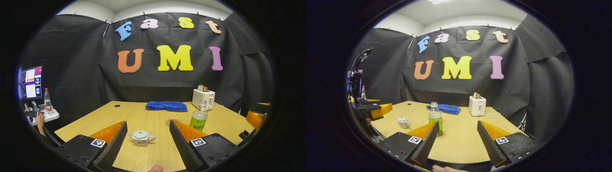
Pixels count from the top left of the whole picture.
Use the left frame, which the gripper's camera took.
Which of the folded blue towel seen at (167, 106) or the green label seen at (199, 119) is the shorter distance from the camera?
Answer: green label
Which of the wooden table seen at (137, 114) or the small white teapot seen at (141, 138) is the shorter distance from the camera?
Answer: small white teapot
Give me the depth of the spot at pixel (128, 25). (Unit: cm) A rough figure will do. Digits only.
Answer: 84
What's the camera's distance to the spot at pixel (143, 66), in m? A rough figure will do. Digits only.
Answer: 0.81
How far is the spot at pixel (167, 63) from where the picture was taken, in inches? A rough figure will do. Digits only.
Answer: 30
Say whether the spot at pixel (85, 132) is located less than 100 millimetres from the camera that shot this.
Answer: no
